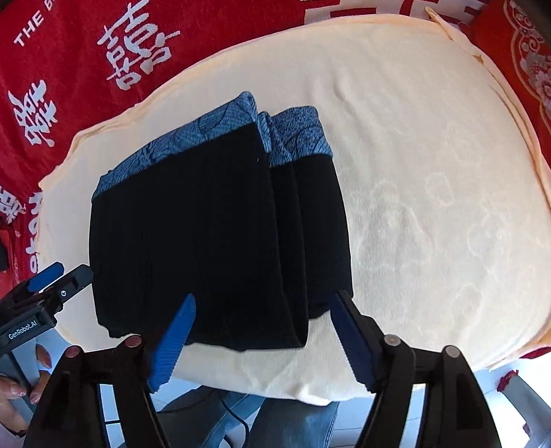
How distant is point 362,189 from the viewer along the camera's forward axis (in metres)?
0.198

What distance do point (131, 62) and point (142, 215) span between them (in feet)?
0.945

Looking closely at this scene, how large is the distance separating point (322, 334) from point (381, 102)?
0.246 metres

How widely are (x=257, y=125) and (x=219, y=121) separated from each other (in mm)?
33

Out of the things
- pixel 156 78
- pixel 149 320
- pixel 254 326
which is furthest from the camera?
pixel 156 78

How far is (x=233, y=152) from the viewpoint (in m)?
0.162

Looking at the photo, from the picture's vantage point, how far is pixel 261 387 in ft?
0.751

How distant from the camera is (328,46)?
235 mm

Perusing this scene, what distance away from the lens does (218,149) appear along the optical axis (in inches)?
6.53

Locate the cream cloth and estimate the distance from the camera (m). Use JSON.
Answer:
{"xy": [436, 204], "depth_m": 0.176}

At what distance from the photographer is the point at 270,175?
16.3 centimetres

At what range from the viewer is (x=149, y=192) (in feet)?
0.613

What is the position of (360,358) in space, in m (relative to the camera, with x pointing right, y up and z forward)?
(0.033, -0.051, 0.072)

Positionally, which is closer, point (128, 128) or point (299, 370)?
point (299, 370)

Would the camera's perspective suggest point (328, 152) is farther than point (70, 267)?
No

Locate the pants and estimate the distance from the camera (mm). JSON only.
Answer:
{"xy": [211, 234], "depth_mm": 159}

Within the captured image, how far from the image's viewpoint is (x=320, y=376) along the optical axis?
199 millimetres

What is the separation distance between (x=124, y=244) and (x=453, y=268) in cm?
31.9

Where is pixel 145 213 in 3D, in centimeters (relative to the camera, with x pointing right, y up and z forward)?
(-11.7, 1.1, 18.5)
